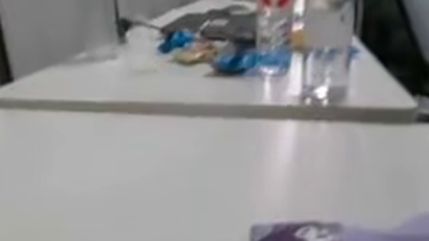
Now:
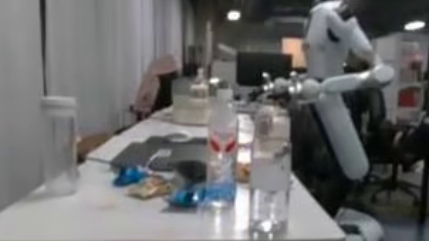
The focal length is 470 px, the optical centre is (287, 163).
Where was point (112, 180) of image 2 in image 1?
[159, 46]
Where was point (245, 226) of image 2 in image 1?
[296, 91]
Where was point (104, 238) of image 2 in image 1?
[135, 100]
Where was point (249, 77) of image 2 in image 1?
out of view
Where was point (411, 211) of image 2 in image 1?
out of view
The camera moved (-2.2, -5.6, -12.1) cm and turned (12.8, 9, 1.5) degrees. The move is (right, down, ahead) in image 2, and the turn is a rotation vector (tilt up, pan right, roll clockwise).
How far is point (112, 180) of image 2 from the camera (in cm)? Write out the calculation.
In image 1: (159, 46)
Lens distortion: small
Corrected for the turn = (159, 46) rotated by (-12.8, -9, -1.5) degrees = (79, 154)
Parallax in x = 79 − 112 = -33 px
Pixels from centre = 79 − 287 = -208 px
Depth = (focal length × move right − pixels from centre × move ahead) / parallax = (470 × (-2.2) − (-208) × (-12.1)) / (-33) = (-1034 − 2516.8) / (-33) = -3550.8 / (-33) = 107.6 cm
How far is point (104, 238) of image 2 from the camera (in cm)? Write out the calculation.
In image 1: (135, 100)
Lens distortion: small
Corrected for the turn = (135, 100) rotated by (-12.8, -9, -1.5) degrees = (49, 210)
Parallax in x = 49 − 104 = -55 px
Pixels from centre = 49 − 287 = -238 px
Depth = (focal length × move right − pixels from centre × move ahead) / parallax = (470 × (-2.2) − (-238) × (-12.1)) / (-55) = (-1034 − 2879.8) / (-55) = -3913.8 / (-55) = 71.2 cm
